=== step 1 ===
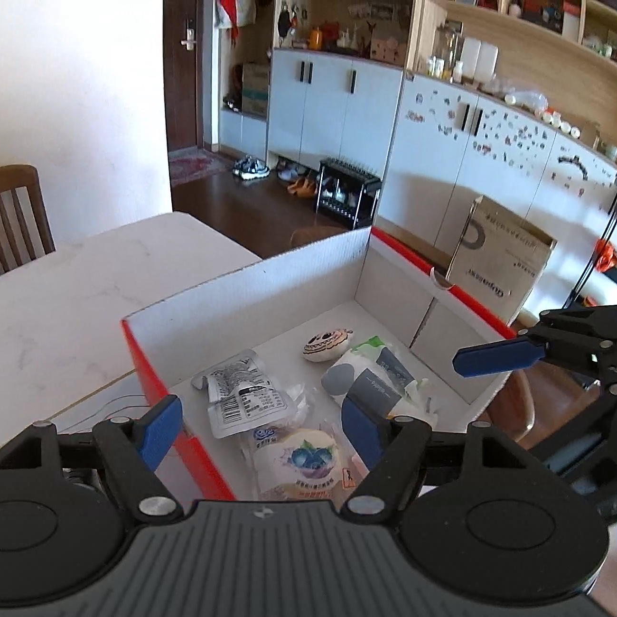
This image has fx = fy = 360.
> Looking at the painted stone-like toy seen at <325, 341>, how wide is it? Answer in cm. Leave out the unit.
2.9
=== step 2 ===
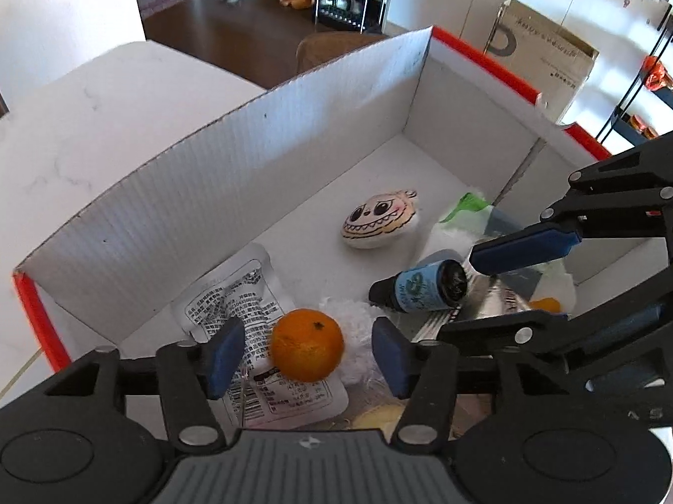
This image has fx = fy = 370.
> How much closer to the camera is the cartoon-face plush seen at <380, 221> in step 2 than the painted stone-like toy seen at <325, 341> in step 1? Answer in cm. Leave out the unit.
12.7
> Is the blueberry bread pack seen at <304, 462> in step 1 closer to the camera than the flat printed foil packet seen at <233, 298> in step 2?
no
